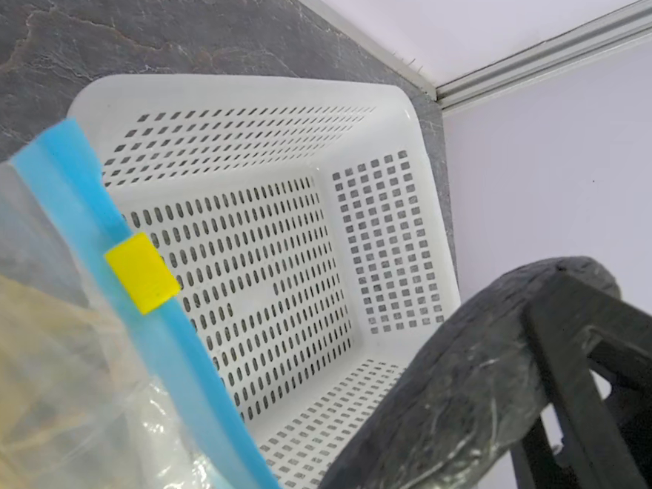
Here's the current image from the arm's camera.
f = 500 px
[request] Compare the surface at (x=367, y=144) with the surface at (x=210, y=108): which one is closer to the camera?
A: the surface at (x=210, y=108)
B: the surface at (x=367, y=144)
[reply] A: the surface at (x=210, y=108)
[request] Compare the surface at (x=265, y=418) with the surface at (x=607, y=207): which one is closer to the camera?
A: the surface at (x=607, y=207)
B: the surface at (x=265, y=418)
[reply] B: the surface at (x=265, y=418)
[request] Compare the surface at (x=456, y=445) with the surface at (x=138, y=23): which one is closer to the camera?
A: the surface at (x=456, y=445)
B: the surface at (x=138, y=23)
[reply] A: the surface at (x=456, y=445)
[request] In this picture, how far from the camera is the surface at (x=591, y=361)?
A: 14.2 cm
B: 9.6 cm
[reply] A: 14.2 cm
